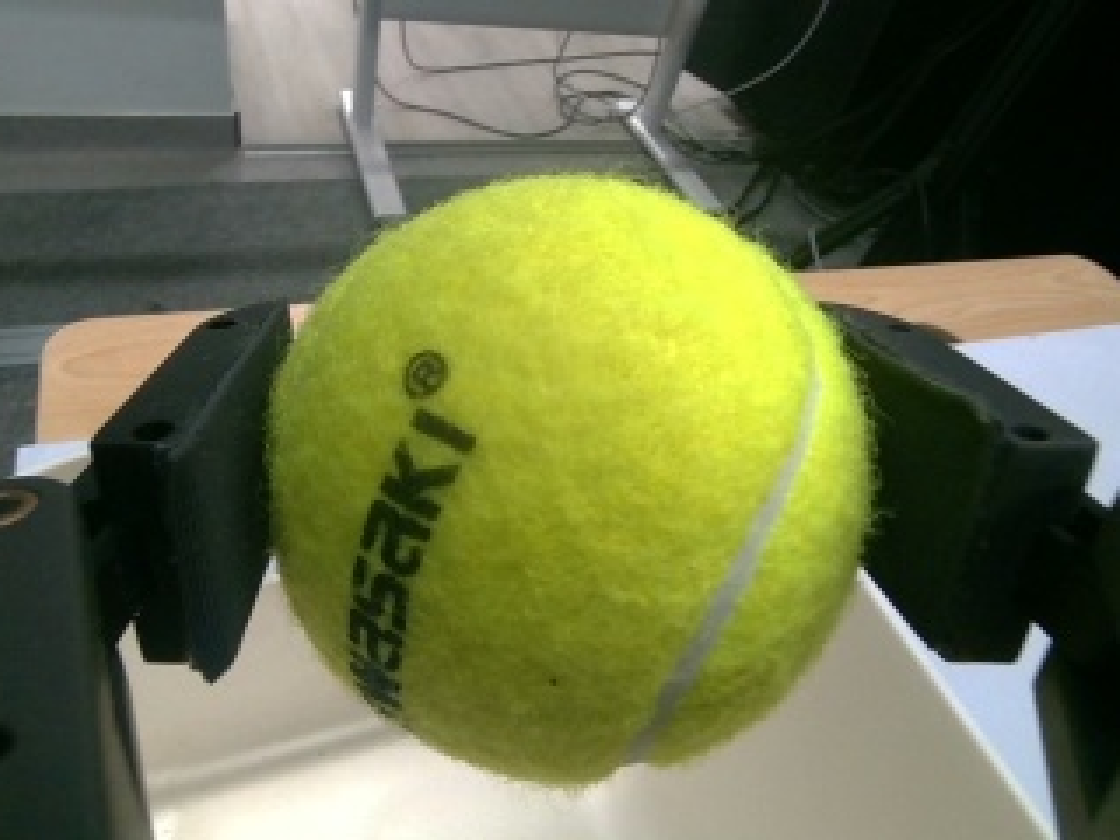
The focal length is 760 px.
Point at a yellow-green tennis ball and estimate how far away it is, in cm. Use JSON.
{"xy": [568, 453], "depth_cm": 6.9}
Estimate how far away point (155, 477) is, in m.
0.075
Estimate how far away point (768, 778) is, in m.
0.198
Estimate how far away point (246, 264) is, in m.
1.432
